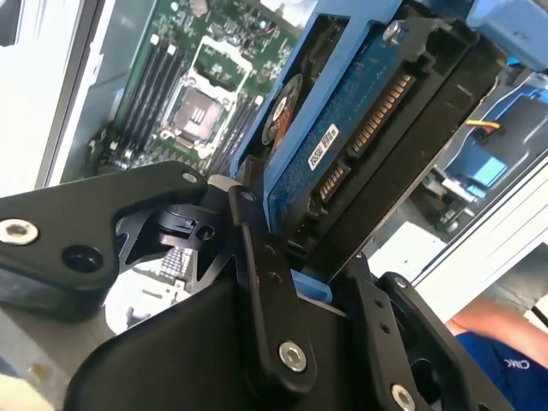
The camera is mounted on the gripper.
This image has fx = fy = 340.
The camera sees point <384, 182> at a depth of 3.6 inches.
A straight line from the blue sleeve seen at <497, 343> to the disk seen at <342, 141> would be 37.0 inches long.
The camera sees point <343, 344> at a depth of 3.3 inches.
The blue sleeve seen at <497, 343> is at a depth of 31.6 inches.
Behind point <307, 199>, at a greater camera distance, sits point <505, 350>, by 27.5 inches.
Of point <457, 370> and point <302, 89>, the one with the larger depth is point <302, 89>.
